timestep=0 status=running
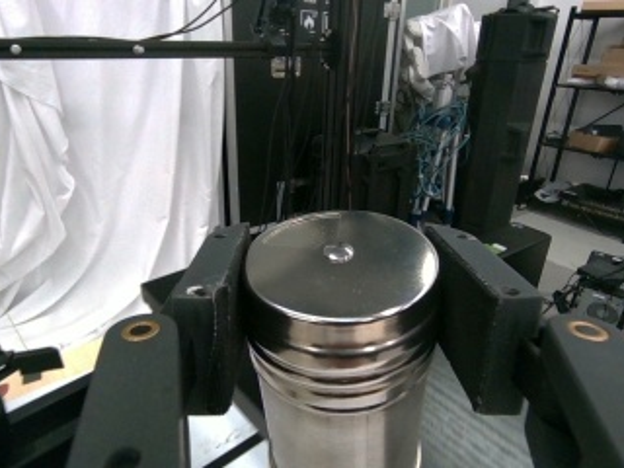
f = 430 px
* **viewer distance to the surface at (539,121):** 2.86 metres
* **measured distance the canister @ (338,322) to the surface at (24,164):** 1.70 metres
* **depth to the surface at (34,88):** 1.38 metres
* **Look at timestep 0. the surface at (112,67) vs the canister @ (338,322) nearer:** the canister @ (338,322)
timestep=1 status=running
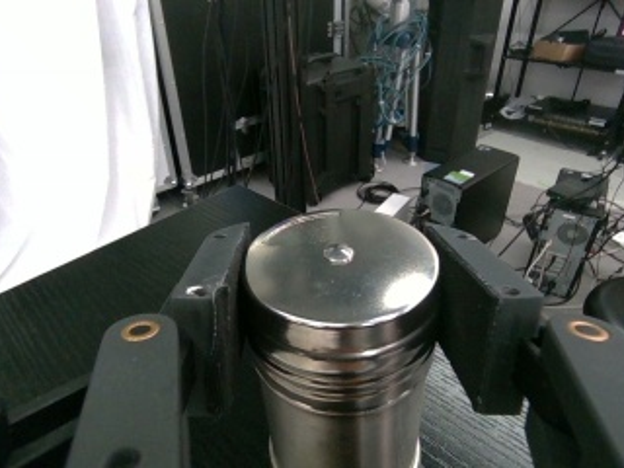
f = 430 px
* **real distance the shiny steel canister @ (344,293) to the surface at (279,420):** 0.03 metres
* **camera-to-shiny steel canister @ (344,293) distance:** 0.07 metres
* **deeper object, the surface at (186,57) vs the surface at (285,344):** the surface at (186,57)
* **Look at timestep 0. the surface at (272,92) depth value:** 1.97 metres
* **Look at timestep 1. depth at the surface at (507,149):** 2.53 metres
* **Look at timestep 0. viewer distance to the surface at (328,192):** 1.46 metres
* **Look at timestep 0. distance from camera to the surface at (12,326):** 1.55 metres
